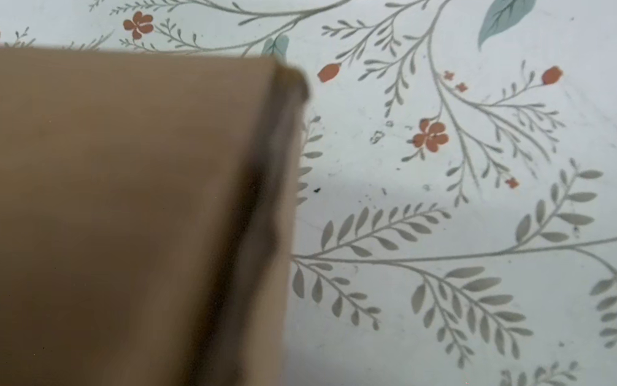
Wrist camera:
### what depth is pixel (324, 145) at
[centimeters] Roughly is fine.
That's 17 cm.

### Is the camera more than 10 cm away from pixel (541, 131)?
Yes.

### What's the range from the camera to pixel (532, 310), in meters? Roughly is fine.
Depth: 0.15 m.

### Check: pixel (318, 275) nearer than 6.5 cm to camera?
No.

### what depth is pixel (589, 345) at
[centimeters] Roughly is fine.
Maybe 15 cm.

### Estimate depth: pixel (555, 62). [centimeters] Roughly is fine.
18 cm.

